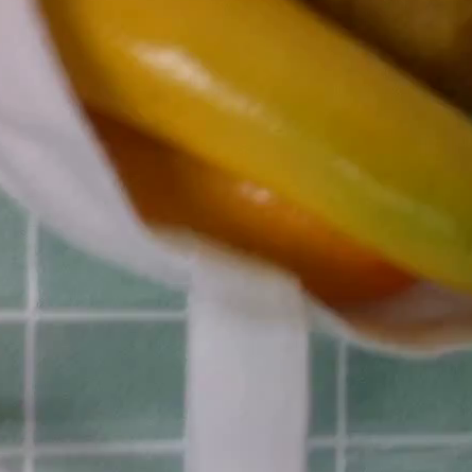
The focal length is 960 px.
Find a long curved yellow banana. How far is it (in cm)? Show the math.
Location: (198, 53)
Edges: (256, 182), (335, 28)
Size in the image = sqrt((335 - 256)^2 + (182 - 28)^2) = 173 px
True size: about 3.6 cm
Depth = focal length * true size / size in the image = 960 * 3.6 / 173 = 20.0 cm
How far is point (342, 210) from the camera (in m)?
0.201
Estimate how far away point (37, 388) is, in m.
0.286
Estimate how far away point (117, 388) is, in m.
0.288
